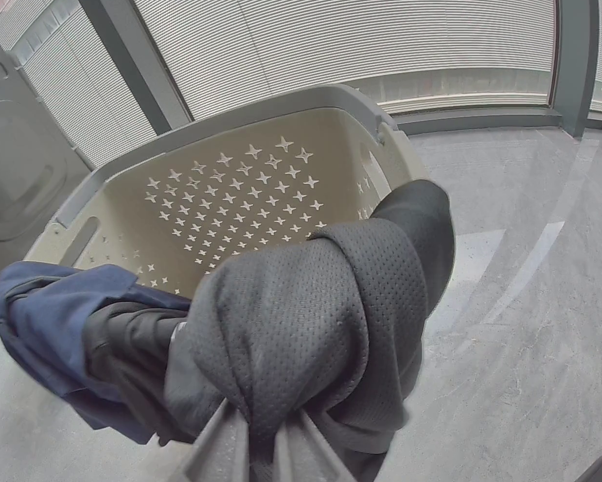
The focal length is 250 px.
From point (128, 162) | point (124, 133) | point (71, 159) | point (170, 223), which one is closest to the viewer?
point (128, 162)

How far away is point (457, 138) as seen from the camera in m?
0.78

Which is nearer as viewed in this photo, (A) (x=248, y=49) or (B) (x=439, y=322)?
(B) (x=439, y=322)

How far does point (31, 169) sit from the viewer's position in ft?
1.12

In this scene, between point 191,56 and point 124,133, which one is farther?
point 124,133

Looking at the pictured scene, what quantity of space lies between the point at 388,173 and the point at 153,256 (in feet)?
1.28

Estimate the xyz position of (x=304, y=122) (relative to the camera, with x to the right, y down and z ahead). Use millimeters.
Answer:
(7, -135, 278)

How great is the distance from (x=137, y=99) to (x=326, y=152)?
693mm

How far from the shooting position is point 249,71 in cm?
74.1

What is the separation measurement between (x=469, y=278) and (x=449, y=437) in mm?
287

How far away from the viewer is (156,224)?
381 mm

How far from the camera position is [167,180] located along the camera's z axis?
0.33m

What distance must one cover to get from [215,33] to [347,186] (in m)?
0.73

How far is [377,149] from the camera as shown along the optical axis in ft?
0.62

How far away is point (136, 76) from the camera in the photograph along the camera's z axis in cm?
56.8

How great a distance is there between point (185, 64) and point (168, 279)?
29.00 inches

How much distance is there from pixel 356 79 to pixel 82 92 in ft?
3.31

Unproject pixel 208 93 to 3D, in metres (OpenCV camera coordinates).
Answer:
(-0.306, -0.528, 0.779)

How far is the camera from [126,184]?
0.32m

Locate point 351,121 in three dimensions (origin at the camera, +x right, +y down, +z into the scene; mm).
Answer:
(52, -116, 236)

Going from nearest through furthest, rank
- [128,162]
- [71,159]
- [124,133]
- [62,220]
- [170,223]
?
[62,220] < [128,162] < [170,223] < [71,159] < [124,133]

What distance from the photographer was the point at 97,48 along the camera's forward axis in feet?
1.83
